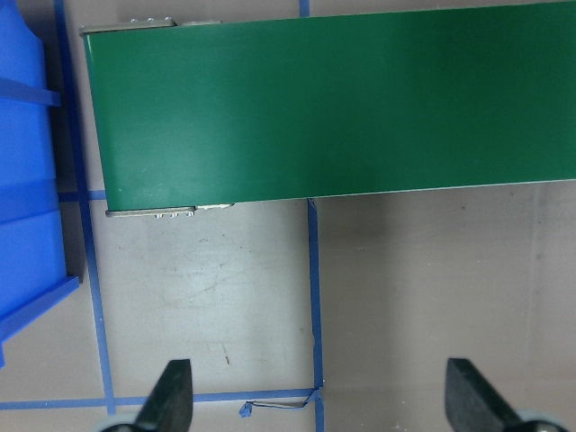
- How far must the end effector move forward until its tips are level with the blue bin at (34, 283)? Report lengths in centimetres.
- 21.9 centimetres.
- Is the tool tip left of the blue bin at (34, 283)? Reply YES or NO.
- NO.
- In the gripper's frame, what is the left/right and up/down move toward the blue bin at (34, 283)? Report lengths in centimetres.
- Left by 24.7 centimetres and down by 2.6 centimetres.
